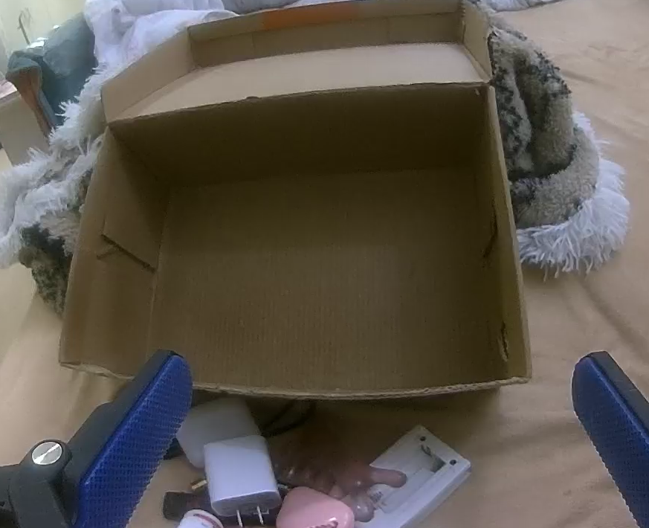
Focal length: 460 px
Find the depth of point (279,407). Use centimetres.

About 30.6 cm from the camera.

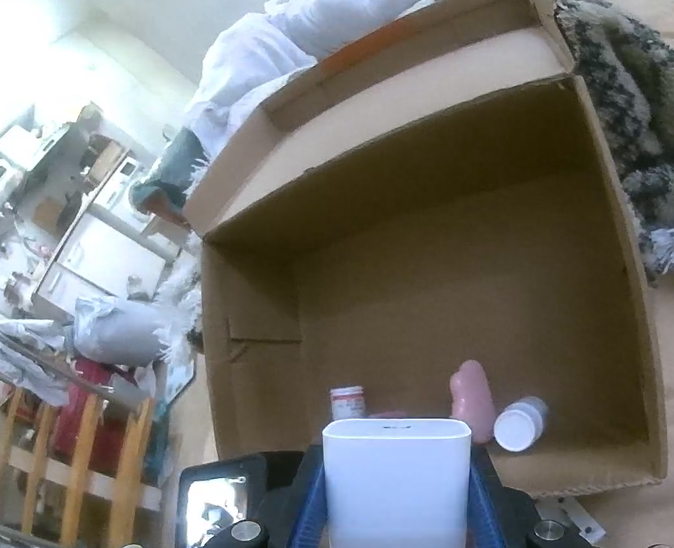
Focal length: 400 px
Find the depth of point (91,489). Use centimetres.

About 125.7 cm from the camera.

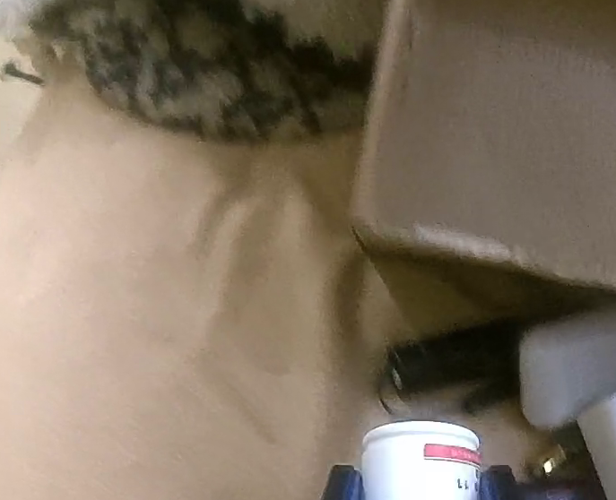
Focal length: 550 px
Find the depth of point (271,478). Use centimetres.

About 18.2 cm from the camera.

